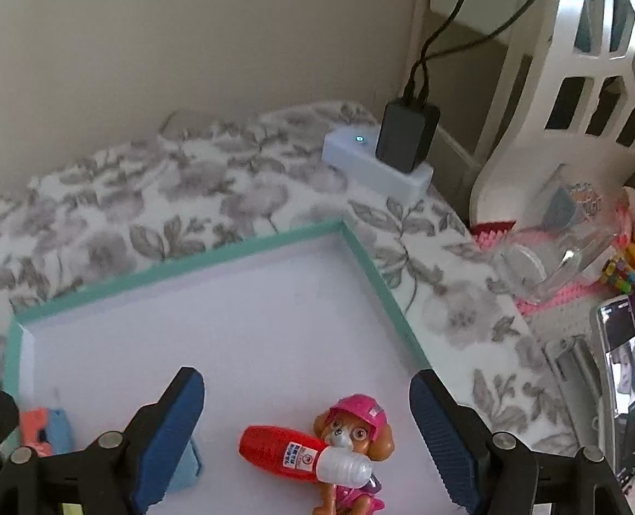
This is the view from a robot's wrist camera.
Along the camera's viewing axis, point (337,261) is 28 cm out.
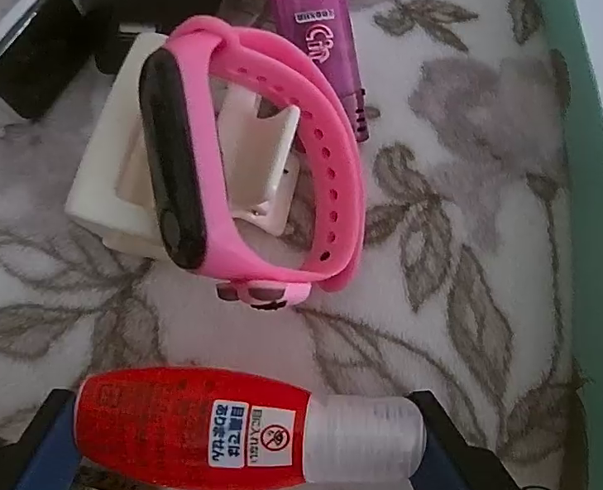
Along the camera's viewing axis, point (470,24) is 16 cm out.
